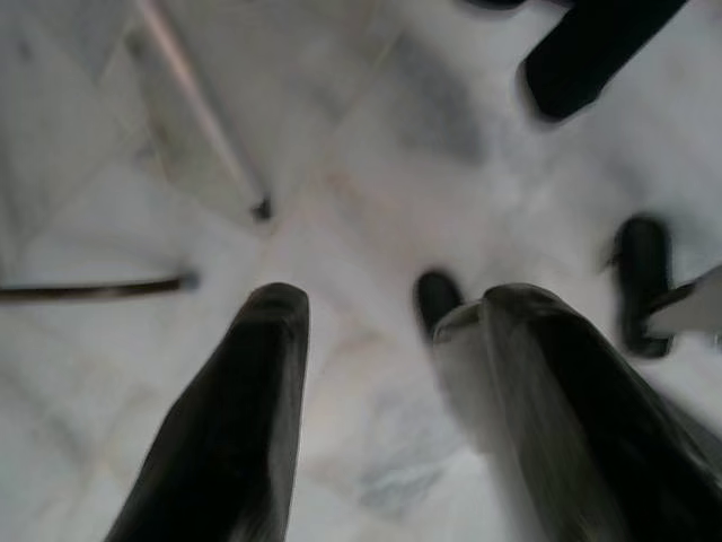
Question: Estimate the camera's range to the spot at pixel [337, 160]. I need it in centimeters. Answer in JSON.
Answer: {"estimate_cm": 62.7}

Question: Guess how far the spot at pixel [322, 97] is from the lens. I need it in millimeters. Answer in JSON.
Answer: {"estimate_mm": 619}

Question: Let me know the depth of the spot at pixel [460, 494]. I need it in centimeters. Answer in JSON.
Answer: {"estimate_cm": 67.2}

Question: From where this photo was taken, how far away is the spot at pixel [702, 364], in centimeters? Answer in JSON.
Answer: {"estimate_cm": 61.6}

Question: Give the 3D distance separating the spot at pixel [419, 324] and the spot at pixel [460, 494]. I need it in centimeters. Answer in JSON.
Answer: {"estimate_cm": 26.2}

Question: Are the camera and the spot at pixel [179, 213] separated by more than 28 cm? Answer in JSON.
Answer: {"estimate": true}

